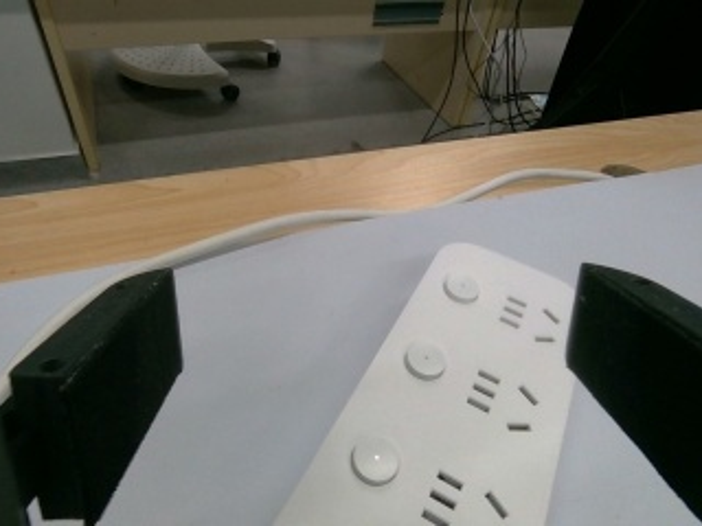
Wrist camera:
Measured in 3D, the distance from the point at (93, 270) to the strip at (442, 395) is 7 inches.
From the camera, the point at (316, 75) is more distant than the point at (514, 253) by 64 inches.
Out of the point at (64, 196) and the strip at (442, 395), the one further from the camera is the point at (64, 196).
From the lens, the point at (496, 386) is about 7 inches away.
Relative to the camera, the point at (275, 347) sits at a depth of 8 inches.
